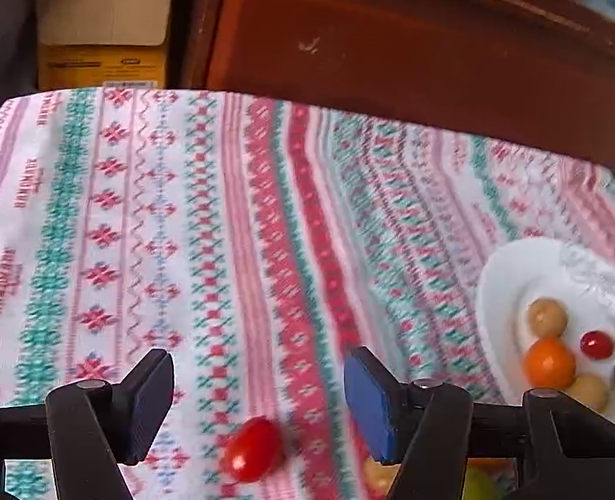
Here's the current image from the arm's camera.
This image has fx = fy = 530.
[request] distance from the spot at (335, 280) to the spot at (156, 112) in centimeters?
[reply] 16.3 cm
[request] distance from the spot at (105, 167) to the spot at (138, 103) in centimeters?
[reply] 5.5 cm
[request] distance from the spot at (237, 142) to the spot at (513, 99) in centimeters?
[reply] 24.0 cm
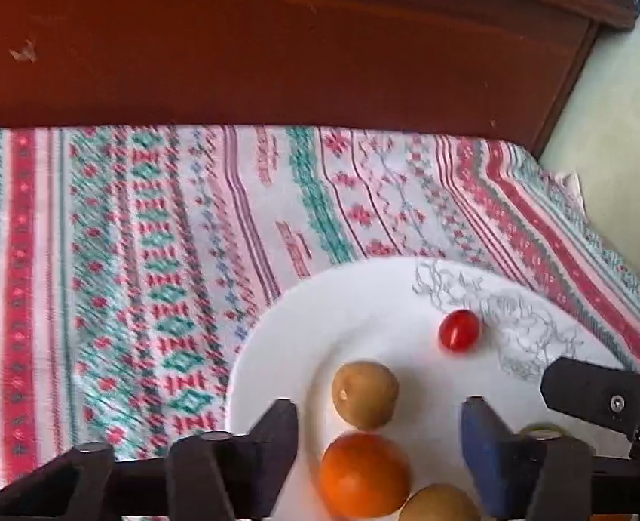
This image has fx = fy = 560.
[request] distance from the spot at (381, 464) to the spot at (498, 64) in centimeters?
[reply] 29.4 cm
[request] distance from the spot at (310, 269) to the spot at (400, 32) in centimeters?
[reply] 15.7 cm
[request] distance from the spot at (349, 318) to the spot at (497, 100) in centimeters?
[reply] 22.6 cm
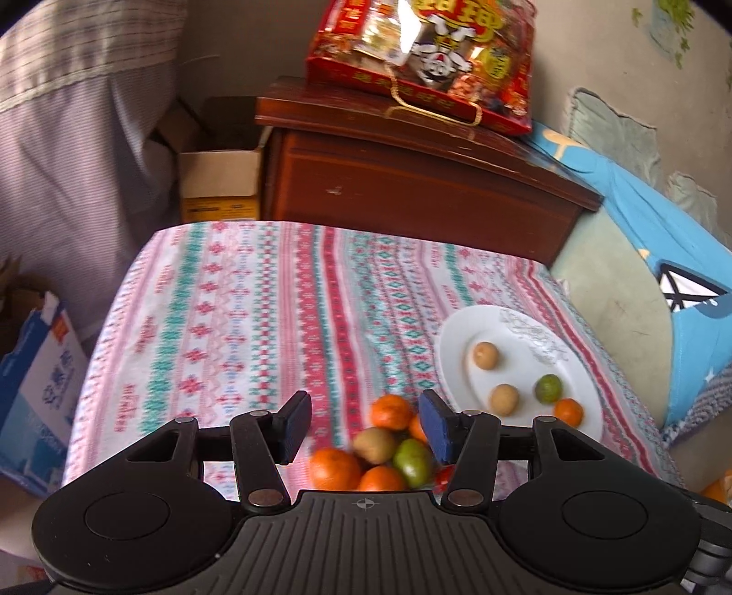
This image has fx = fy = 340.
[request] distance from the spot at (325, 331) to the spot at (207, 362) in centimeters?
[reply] 10.9 cm
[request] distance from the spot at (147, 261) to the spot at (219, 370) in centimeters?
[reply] 16.6 cm
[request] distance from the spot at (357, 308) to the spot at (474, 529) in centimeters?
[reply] 29.3 cm
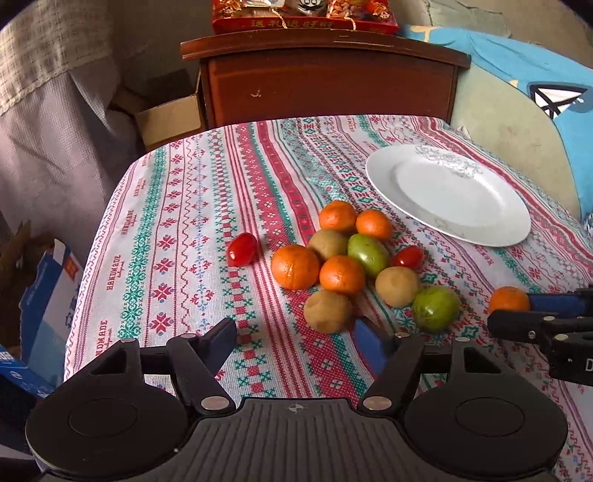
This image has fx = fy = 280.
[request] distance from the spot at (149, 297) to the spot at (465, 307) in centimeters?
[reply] 23.3 cm
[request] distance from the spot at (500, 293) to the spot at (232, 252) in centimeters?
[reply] 19.6 cm
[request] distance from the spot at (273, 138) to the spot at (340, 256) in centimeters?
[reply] 26.3 cm
